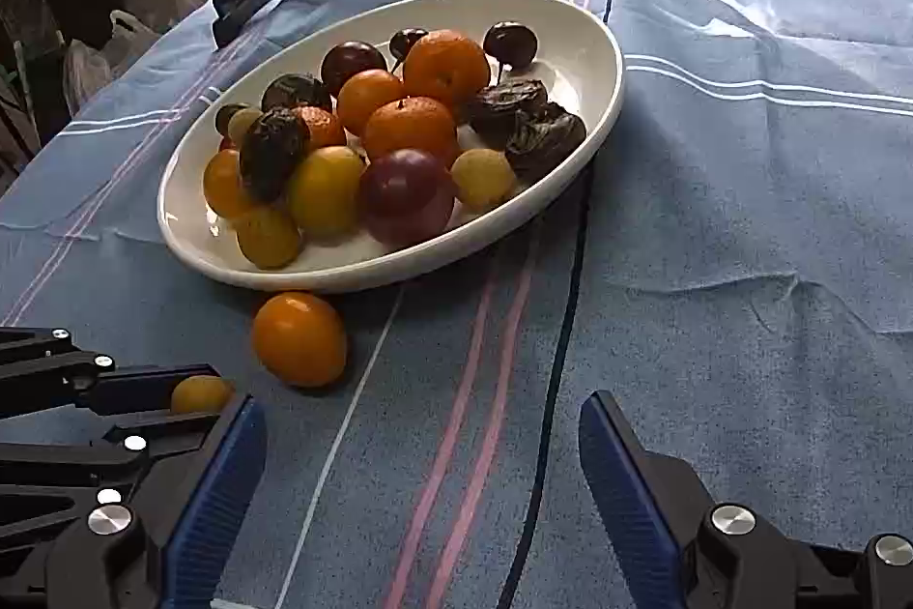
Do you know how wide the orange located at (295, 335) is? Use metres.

~0.036 meters

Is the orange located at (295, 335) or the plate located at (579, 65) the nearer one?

the orange

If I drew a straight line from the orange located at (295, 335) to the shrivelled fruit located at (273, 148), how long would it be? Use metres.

~0.090 meters

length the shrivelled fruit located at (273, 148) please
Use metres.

~0.042 meters

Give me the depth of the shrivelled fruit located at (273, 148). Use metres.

~0.253 meters

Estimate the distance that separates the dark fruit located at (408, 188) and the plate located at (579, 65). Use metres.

~0.133 meters

